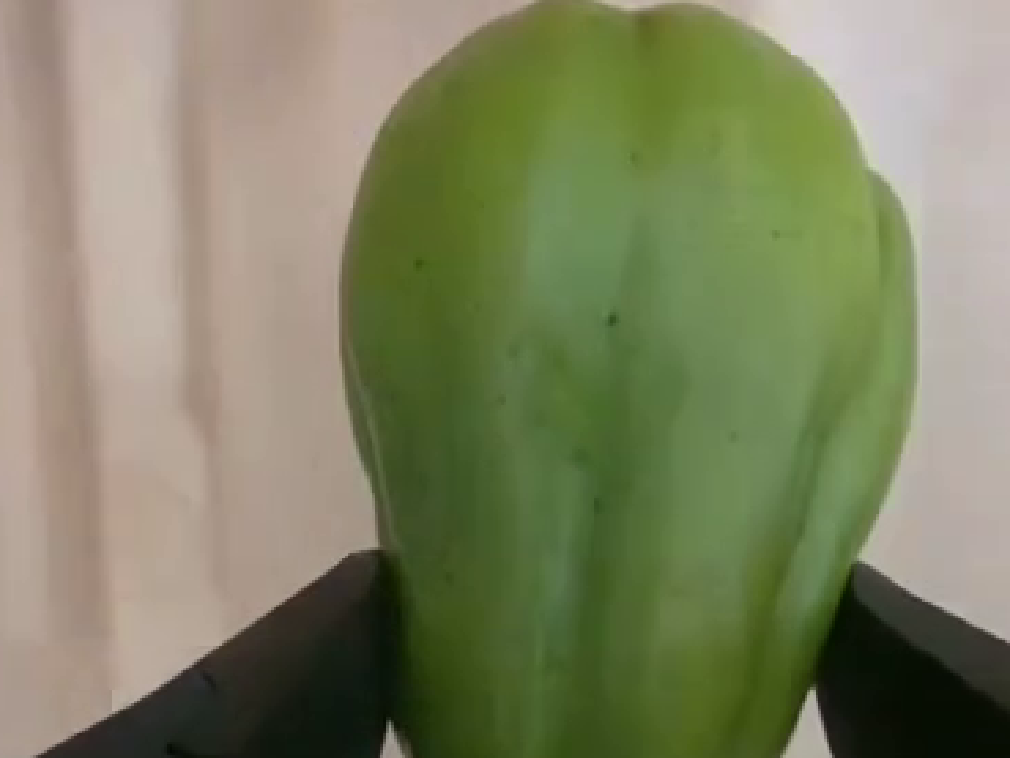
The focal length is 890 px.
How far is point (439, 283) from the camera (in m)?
0.086
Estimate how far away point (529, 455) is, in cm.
8.5
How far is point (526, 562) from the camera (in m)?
0.086
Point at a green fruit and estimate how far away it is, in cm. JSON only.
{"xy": [628, 318], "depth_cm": 8.4}
